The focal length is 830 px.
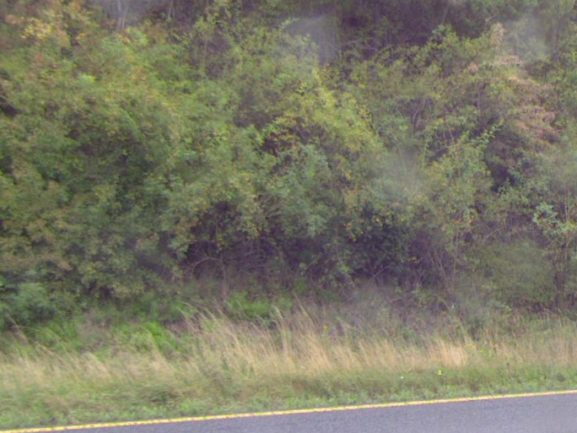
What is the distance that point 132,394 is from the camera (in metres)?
8.99

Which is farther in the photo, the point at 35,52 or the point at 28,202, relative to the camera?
the point at 35,52

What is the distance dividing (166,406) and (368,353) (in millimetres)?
3275

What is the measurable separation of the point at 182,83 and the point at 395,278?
4841mm

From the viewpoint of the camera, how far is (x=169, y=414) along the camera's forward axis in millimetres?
8247

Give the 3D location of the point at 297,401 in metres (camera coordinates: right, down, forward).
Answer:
(0.11, 1.97, 9.20)

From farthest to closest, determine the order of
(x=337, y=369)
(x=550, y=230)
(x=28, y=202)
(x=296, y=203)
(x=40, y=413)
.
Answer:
(x=550, y=230)
(x=296, y=203)
(x=28, y=202)
(x=337, y=369)
(x=40, y=413)

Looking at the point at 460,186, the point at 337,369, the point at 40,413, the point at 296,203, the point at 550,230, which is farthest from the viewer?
the point at 550,230

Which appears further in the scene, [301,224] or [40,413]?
[301,224]

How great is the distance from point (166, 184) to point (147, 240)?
844mm

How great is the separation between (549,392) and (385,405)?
205 centimetres

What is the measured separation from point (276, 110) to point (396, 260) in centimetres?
328

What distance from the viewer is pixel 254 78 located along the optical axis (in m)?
14.8

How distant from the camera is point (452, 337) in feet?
42.0

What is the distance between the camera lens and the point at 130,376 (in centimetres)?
947

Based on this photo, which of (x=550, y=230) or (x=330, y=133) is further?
(x=550, y=230)

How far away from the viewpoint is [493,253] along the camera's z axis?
14.9 m

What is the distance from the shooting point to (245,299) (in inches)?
506

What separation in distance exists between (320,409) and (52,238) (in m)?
5.21

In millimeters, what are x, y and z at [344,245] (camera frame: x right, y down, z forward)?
(1010, 485, 14664)

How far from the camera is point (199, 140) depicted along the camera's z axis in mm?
13393

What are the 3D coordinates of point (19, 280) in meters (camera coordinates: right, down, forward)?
(-3.34, 0.81, 11.25)

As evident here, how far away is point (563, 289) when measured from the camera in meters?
15.5
